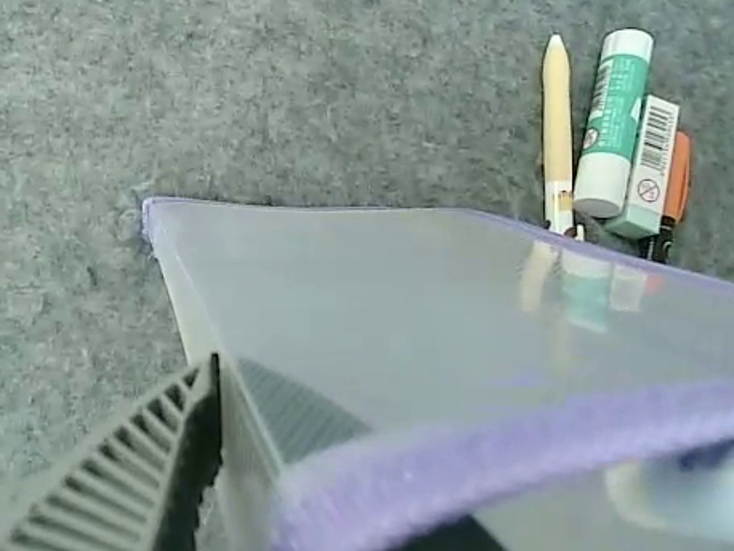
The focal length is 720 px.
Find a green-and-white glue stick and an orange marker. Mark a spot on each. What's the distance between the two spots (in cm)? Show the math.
Green-and-white glue stick: pixel (609, 138), depth ≈ 29.9 cm
Orange marker: pixel (656, 249), depth ≈ 30.5 cm
Difference across the image ≈ 5.1 cm
Depth difference = 30.5 − 29.9 = 0.6 cm
Total distance = √(difference across the image² + depth difference²) = √(5.1² + 0.6²) = 5.1 cm
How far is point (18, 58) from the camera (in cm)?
27.4
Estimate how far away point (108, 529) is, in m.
0.09
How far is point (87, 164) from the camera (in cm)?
27.2
